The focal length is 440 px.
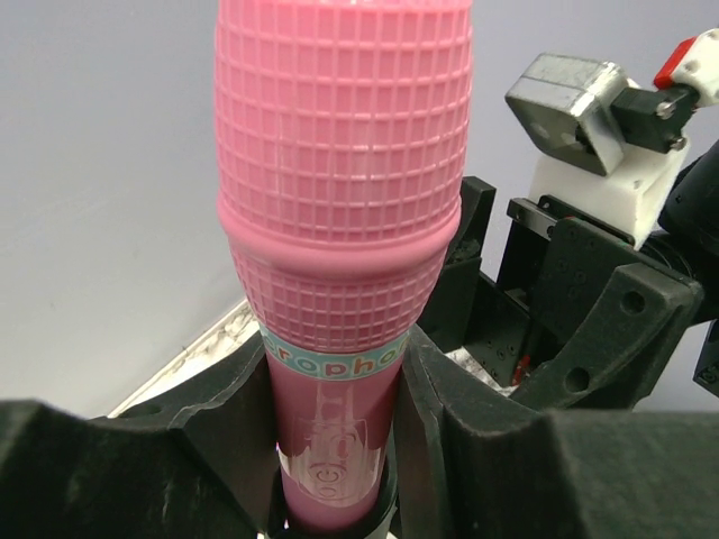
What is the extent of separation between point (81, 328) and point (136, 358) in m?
0.091

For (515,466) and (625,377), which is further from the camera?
(625,377)

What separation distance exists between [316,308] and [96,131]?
377mm

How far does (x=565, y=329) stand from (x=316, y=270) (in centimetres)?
15.2

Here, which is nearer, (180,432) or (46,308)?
(180,432)

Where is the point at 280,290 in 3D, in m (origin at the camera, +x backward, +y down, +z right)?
(-0.079, 0.003, -0.015)

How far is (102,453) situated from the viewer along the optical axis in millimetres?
44

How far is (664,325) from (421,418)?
108 millimetres

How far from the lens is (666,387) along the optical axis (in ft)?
1.774

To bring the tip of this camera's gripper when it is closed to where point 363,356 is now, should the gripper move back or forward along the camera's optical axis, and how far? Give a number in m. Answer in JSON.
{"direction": "back", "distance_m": 0.057}

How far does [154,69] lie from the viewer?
0.385 meters

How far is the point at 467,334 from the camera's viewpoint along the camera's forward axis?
0.251 metres

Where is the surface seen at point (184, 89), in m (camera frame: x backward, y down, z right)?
(-0.421, -0.179, -0.171)

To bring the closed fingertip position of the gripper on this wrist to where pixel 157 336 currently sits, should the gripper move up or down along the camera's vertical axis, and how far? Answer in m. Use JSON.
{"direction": "down", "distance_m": 0.055}

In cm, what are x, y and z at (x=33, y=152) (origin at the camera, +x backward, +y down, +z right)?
(-32.9, -9.3, -24.9)

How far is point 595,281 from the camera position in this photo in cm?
17.3

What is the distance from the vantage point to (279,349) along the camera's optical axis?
95mm

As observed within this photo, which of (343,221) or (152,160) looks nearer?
(343,221)

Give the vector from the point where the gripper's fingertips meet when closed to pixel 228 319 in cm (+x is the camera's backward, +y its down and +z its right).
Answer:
(-46.2, 4.3, -18.0)

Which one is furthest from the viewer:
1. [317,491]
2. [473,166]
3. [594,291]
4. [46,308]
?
[473,166]

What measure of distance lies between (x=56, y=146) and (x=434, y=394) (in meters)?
0.382

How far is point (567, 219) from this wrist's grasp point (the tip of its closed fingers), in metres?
0.105

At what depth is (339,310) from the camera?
8.0 cm

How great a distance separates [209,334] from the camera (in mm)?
590

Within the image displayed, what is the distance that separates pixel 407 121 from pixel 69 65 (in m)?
0.372

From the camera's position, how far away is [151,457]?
0.050 metres

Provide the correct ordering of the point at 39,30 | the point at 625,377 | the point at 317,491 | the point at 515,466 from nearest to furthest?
the point at 515,466 → the point at 317,491 → the point at 625,377 → the point at 39,30
